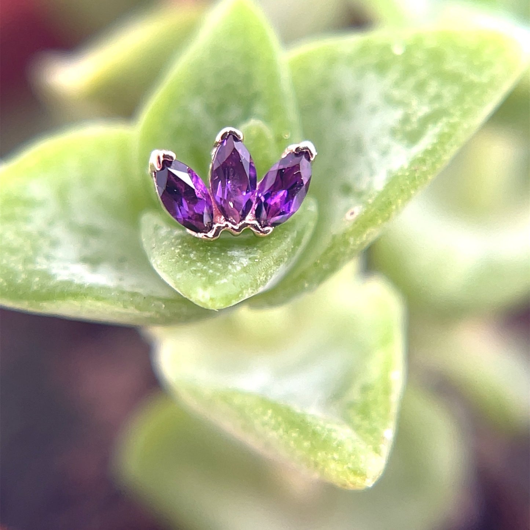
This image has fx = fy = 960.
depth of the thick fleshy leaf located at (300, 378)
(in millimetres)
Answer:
It's roughly 52 millimetres from the lens.
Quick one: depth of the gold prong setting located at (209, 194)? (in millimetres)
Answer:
Its depth is about 44 millimetres.
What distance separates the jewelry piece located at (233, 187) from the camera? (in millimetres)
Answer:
I'd estimate 43 millimetres.
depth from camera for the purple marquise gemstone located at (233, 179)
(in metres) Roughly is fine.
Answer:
Roughly 0.04 metres from the viewpoint.
